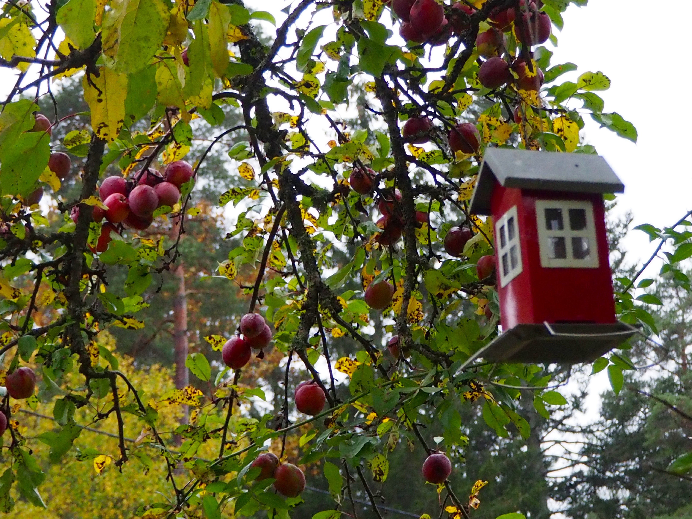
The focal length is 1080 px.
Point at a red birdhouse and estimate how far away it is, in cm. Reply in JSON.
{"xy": [551, 254], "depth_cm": 104.3}
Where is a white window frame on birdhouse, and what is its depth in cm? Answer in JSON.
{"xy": [508, 246], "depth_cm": 108.8}
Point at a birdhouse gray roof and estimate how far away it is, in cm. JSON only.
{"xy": [541, 174], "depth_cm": 100.3}
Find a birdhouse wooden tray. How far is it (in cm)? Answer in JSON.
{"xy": [556, 342], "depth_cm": 99.8}
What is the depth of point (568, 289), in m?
1.032
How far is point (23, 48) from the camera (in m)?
1.332
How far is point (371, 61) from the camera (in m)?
1.268
